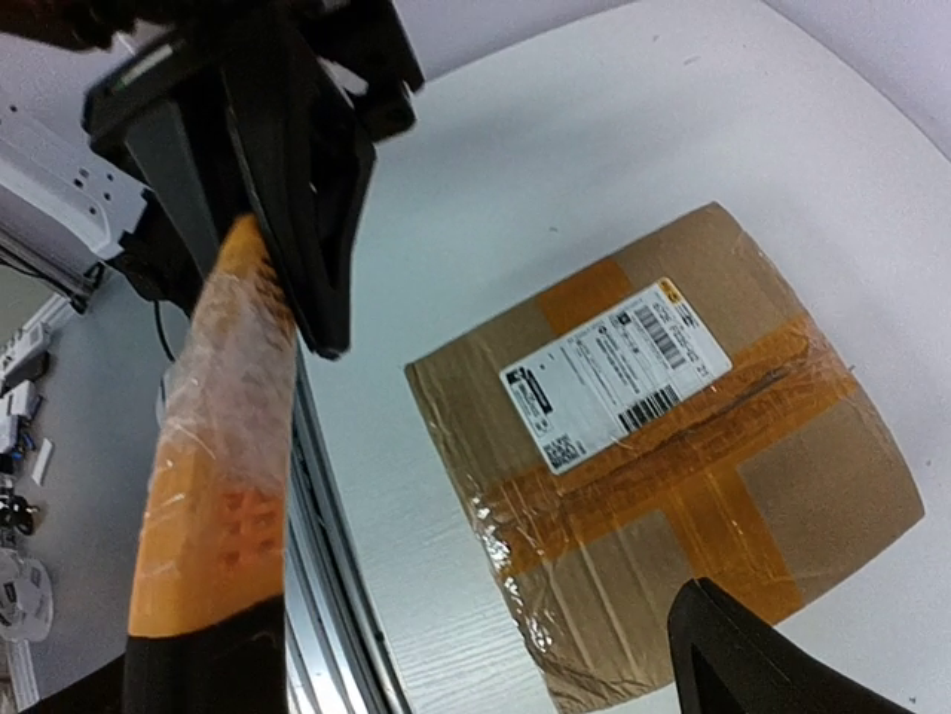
The separation between the fingertips and the label at column 609, row 378 measures 233 mm.
Seen from the wrist camera, the box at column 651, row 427 is offset from the fingertips by 113 mm to the right.
Seen from the camera, the box lies at a depth of 286 mm.
